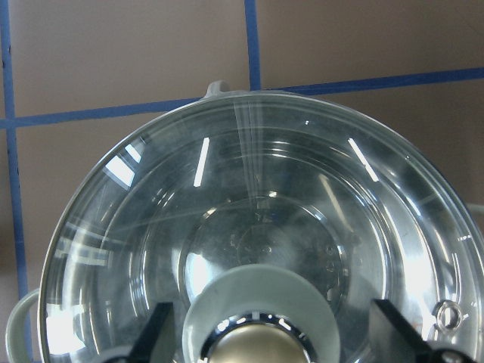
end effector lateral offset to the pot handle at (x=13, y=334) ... 0.150 meters left
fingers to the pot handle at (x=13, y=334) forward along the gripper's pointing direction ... 0.046 meters
